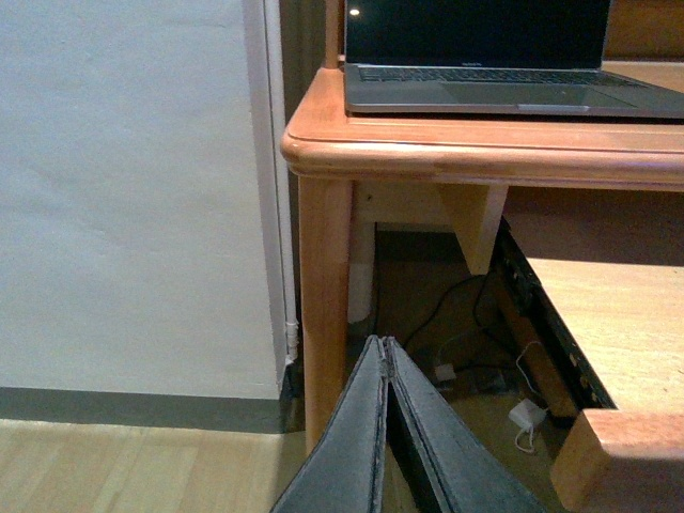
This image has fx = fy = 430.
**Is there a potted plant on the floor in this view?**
No, no potted plant

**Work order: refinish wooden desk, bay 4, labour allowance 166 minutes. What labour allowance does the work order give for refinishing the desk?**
The work order allows 166 minutes of labour.

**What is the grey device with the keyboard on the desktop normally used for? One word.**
Computing

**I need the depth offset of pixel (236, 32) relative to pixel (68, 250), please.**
-0.170 metres

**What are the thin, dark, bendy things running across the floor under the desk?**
Black cables

